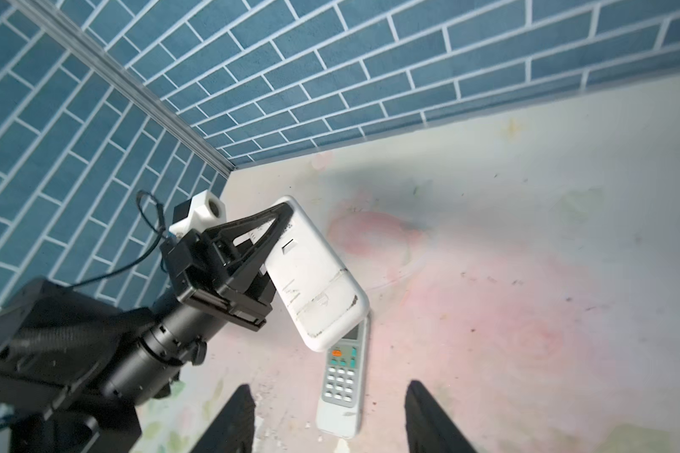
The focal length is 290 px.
The lateral shift required before the jaws line up with the white remote located at <316, 284> is 0.4 centimeters left.
Moving straight along its axis, the tool tip reaches the level of the white remote located at <316, 284> after 11.7 centimeters.
